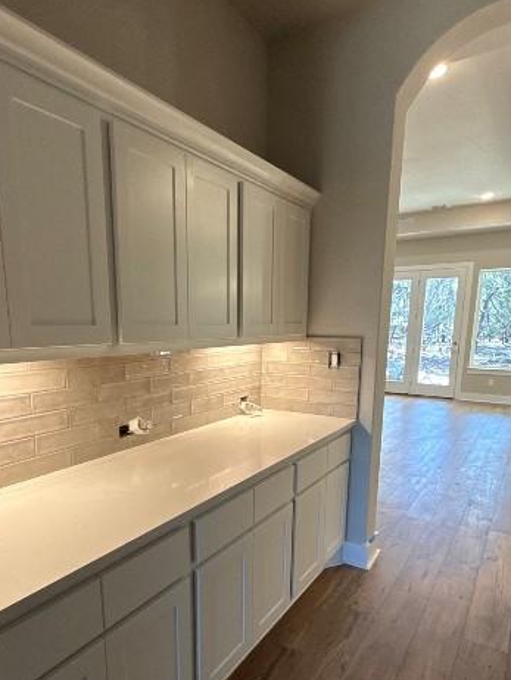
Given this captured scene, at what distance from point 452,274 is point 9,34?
8146 mm

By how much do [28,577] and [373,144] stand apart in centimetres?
257

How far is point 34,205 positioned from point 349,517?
2.37 metres

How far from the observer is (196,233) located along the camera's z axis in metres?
1.95

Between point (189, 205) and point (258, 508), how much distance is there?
49.2 inches

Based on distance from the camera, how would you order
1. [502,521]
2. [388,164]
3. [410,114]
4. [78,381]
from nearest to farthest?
[78,381], [388,164], [502,521], [410,114]

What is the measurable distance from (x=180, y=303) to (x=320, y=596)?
1.80m

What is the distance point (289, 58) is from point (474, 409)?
20.6 ft

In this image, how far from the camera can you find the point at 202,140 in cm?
192

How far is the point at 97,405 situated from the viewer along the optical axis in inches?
71.5

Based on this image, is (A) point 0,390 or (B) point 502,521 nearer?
(A) point 0,390

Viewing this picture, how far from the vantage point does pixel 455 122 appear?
4539 mm

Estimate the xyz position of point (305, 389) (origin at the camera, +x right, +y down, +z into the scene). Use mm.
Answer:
(298, 337, 2821)

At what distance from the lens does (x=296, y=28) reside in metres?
2.88

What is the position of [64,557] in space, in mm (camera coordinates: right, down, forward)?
(-489, 556, 1031)

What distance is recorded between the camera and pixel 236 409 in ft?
9.02

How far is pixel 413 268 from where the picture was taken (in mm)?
8632

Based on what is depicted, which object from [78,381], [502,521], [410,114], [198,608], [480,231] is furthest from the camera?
[480,231]

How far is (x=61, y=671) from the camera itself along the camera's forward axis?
937 mm

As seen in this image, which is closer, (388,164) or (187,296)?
(187,296)

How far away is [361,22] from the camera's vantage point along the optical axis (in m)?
2.70

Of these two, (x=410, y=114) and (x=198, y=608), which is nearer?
(x=198, y=608)

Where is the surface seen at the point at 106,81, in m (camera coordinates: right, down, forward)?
(-0.46, -0.75, 1.48)
